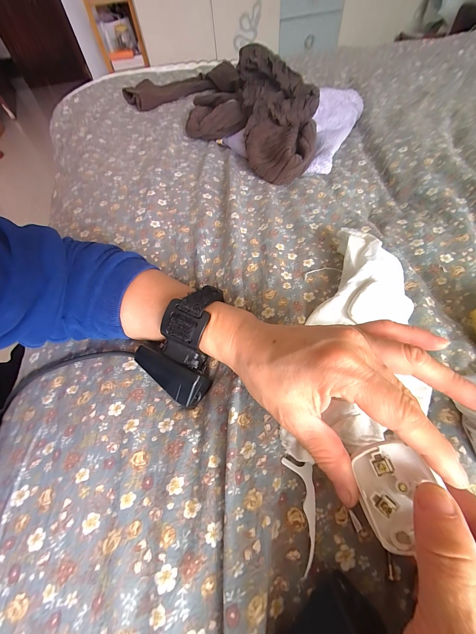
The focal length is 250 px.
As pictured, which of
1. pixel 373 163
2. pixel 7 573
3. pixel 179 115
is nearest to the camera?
pixel 7 573

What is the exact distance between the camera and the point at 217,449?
19.5cm

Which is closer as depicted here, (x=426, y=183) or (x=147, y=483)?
(x=147, y=483)

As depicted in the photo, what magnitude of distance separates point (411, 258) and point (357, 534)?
280 mm

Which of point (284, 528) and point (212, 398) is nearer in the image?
point (284, 528)

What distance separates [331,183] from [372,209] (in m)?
0.078

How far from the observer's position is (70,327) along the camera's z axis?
248 millimetres

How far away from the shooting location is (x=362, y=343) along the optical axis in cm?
15.5

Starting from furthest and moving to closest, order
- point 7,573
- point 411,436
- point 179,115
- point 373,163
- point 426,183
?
point 179,115
point 373,163
point 426,183
point 7,573
point 411,436

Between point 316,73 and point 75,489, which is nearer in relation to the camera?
point 75,489

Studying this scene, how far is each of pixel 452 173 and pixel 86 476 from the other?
1.775ft

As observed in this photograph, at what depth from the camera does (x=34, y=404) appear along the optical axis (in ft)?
0.765

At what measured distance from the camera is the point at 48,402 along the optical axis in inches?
9.15

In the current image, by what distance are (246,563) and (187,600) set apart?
1.50 inches

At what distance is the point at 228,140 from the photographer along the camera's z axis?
0.472 metres

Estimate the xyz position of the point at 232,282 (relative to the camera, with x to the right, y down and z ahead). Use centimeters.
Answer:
(-0.6, -3.8, 28.0)

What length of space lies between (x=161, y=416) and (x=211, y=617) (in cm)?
12.3

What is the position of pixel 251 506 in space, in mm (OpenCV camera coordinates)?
(9, 127, 169)

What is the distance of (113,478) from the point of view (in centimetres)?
18.5

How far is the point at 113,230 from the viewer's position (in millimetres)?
349

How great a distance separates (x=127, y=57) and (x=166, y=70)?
1675 mm

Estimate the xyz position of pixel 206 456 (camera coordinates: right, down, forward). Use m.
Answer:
(-0.024, 0.106, 0.191)

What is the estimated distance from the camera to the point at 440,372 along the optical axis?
151 millimetres
